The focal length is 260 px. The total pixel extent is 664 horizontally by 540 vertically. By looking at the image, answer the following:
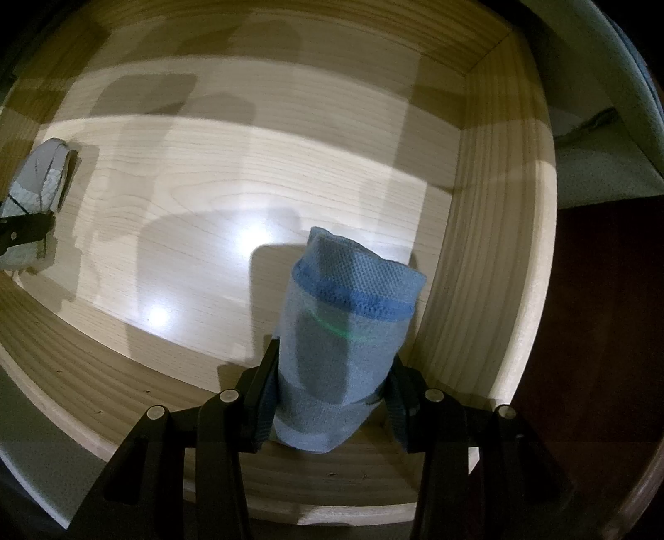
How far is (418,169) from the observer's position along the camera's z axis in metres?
0.116

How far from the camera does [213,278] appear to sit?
0.107 meters

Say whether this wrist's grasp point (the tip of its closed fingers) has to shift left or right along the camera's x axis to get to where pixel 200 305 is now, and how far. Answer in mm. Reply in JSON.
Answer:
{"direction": "left", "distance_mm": 61}

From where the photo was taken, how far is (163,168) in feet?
0.326

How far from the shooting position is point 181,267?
0.344 ft

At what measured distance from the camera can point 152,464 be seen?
0.042 meters

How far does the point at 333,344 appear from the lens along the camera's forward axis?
0.244 ft

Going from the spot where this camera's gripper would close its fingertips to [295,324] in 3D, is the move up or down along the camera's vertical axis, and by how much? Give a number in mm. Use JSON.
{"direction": "up", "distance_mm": 23}

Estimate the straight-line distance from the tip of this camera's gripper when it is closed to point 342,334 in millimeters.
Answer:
60

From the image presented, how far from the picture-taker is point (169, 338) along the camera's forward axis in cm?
10.7

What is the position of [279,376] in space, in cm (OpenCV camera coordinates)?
(-1.8, 3.4, 8.7)

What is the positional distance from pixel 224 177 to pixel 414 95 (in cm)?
11.5

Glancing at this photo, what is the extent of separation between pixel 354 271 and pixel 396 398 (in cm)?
4.5

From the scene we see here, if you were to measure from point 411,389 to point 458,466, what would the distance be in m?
0.034

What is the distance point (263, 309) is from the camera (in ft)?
0.364

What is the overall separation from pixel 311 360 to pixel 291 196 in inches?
2.79

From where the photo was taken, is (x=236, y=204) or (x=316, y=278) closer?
(x=316, y=278)

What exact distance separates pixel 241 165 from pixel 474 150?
12.3cm

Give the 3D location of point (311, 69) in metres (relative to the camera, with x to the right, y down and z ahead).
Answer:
(-0.010, -0.117, 0.105)

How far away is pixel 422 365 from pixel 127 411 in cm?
14.9

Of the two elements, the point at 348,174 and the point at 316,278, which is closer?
the point at 316,278

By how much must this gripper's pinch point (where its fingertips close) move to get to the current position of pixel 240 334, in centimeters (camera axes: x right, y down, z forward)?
(-4.2, -1.3, -1.9)

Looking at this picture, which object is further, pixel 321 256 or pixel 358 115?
pixel 358 115

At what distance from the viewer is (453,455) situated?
0.158 ft

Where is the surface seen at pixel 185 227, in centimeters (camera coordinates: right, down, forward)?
(-6.7, -2.5, 10.3)
